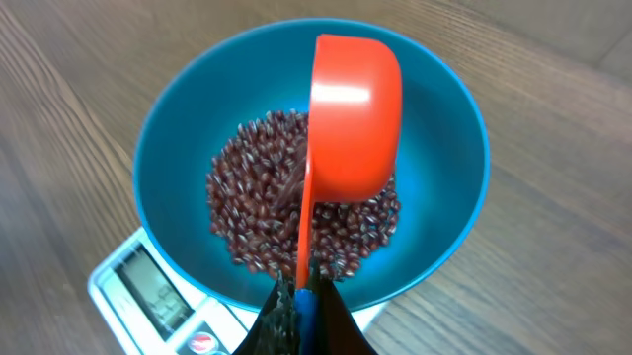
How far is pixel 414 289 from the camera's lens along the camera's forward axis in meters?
0.214

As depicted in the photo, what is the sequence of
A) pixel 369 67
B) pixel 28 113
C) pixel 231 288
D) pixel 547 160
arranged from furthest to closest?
1. pixel 28 113
2. pixel 547 160
3. pixel 231 288
4. pixel 369 67

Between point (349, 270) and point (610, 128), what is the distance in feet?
0.869

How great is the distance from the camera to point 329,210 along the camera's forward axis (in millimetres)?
191

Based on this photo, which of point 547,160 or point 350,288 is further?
point 547,160

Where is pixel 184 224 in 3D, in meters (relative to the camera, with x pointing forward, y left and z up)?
(0.168, 0.068, -0.025)

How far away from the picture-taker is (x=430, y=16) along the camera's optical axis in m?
0.354

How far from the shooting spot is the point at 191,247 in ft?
0.513

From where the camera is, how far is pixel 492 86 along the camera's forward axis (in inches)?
11.76

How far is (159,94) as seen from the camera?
0.317 m

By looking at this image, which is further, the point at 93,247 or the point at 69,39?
the point at 69,39

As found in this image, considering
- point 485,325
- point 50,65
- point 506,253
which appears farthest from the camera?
point 50,65

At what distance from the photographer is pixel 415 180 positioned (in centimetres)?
19.9

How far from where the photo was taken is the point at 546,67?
12.05 inches

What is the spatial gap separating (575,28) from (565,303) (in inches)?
9.94

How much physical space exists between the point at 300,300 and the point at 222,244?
0.123 m

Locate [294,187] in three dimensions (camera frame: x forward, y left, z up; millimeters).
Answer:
(189, 11, -7)

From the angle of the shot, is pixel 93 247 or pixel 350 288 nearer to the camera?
pixel 350 288

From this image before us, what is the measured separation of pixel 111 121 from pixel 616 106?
0.459m

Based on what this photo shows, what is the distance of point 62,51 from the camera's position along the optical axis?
0.358 metres

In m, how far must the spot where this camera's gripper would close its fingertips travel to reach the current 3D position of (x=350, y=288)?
0.079

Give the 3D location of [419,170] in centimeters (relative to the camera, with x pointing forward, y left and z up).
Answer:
(19.8, -6.5, 0.4)

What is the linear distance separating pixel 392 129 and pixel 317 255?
0.095 m

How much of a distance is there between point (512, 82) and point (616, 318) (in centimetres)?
20.4

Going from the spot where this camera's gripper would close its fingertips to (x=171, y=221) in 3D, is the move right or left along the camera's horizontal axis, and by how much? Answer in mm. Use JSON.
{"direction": "left", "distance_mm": 70}

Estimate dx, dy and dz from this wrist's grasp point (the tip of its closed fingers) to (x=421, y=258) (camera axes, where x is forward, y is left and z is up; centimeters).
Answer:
(4.7, -4.8, -0.2)

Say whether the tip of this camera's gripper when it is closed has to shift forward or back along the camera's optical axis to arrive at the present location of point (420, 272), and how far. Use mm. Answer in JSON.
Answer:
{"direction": "forward", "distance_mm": 26}
